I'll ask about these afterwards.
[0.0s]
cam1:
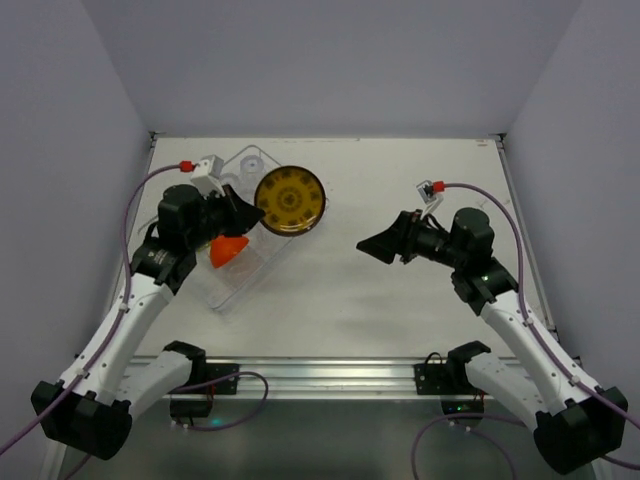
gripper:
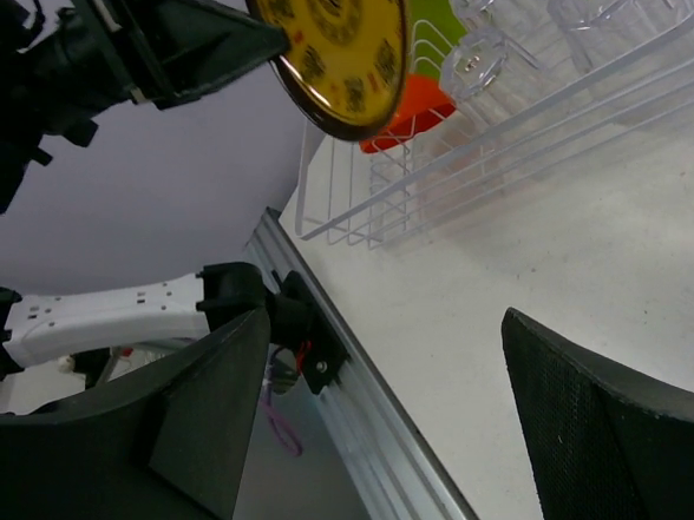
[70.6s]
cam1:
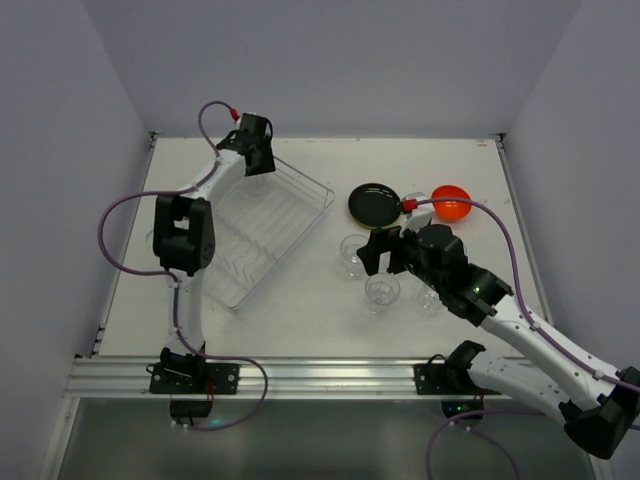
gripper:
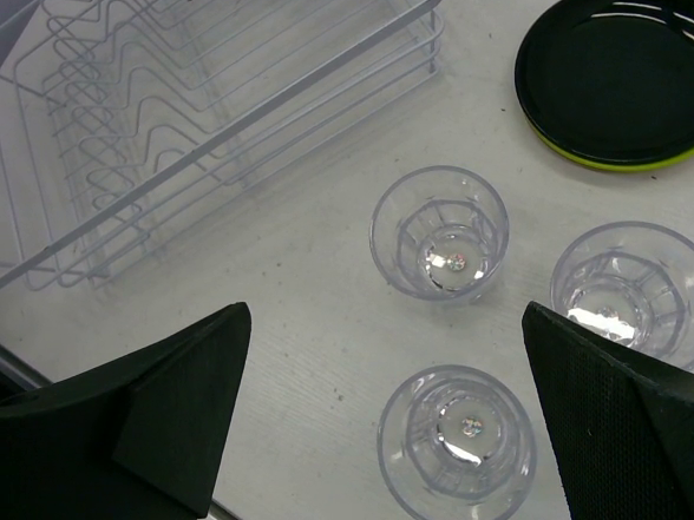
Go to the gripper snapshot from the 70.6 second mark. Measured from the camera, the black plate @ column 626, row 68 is 33.7 centimetres away.
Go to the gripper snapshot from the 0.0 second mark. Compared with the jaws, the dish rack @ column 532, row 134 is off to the right.
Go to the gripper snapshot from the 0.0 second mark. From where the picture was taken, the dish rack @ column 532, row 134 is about 44.6 centimetres away.
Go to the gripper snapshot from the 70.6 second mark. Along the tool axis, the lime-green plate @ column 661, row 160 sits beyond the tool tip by 16.0 centimetres.
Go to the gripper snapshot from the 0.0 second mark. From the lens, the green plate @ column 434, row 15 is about 49.0 centimetres away.
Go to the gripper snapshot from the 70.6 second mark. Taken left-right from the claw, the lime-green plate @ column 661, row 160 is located 18.5 centimetres to the right.
